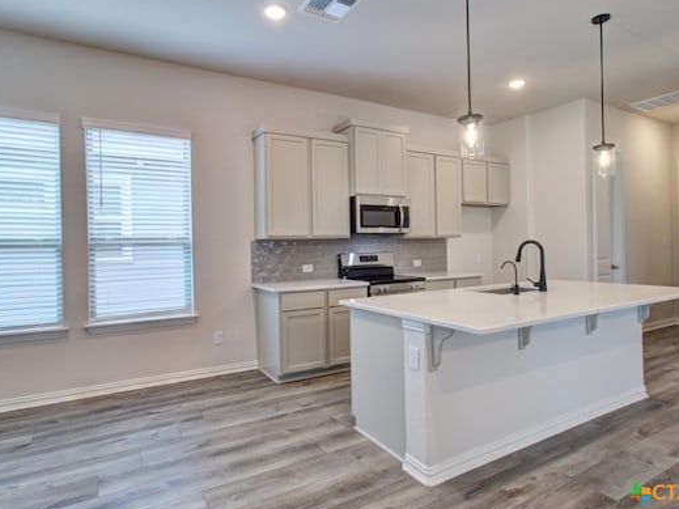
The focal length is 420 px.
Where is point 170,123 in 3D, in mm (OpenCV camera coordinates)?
(-1519, -1177, 3700)

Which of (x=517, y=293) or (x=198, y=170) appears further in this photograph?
(x=198, y=170)

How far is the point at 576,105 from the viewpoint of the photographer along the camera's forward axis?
193 inches

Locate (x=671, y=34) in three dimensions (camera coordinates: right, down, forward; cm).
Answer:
(267, -177, 342)

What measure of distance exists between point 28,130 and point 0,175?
40 cm

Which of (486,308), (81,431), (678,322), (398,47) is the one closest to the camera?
(486,308)

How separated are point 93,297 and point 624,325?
4.15m

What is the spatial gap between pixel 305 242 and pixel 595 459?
2.94m

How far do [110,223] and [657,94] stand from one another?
19.2ft

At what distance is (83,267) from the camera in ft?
11.0

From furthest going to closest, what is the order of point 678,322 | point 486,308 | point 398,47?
1. point 678,322
2. point 398,47
3. point 486,308

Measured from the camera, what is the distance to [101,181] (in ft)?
11.2

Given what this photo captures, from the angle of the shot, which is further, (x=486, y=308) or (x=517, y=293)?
(x=517, y=293)

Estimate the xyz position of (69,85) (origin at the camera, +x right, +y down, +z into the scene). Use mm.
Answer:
(-2167, -1357, 3278)

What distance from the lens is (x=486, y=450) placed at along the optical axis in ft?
7.68

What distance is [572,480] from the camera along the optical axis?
7.11 ft

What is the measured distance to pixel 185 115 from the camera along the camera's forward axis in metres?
3.77

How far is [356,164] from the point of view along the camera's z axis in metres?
4.26

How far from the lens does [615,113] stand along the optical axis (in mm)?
5223

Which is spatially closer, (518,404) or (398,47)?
(518,404)

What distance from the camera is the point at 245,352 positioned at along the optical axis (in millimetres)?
4083

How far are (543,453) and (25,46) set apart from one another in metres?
4.54

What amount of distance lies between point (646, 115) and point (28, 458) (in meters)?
7.29
